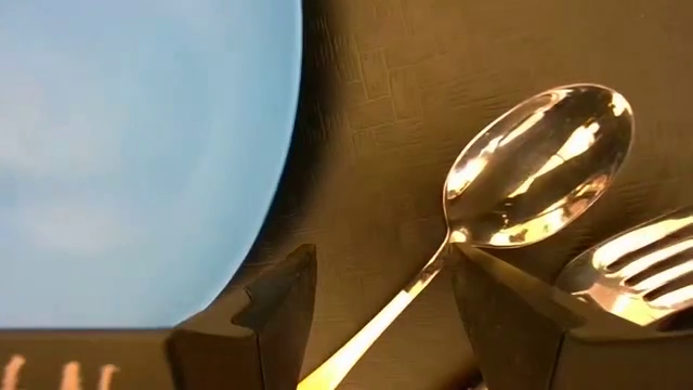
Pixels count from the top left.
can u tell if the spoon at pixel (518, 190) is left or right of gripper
Right, no doubt.

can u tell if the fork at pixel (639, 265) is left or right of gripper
Right, no doubt.

